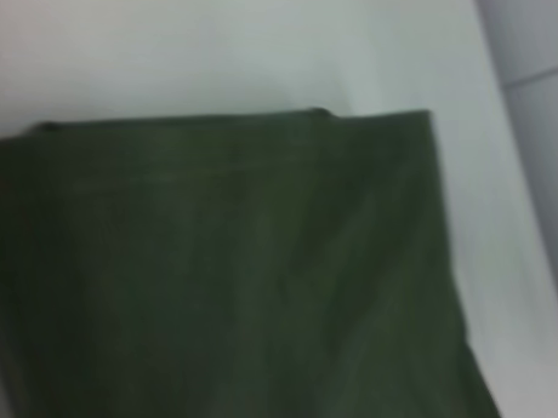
Camera-to-spot at column 324, row 182 range? No need to be exact. Tell me briefly. Approximately 0.30m.
How much greater is the camera distance to the spot at column 518, row 107 than to the spot at column 186, row 394? No need to be exact. Tell me briefly. 0.51m behind.
Work out whether the spot at column 216, row 21 or the spot at column 493, row 242 is the more distant one. Answer in a sentence. The more distant is the spot at column 493, row 242.
Which object has the greater depth, the spot at column 313, row 200 or the spot at column 466, row 28? Tell me briefly. The spot at column 466, row 28, I'd say.
How far does the spot at column 313, row 200 sit from the spot at column 324, row 182? No need to be exact. Tell me briefly. About 0.01m, straight-line.
What is the Euclidean distance between the spot at column 186, row 394 and the spot at column 216, row 21? No need to be exact. Tell me briefly. Around 0.20m.
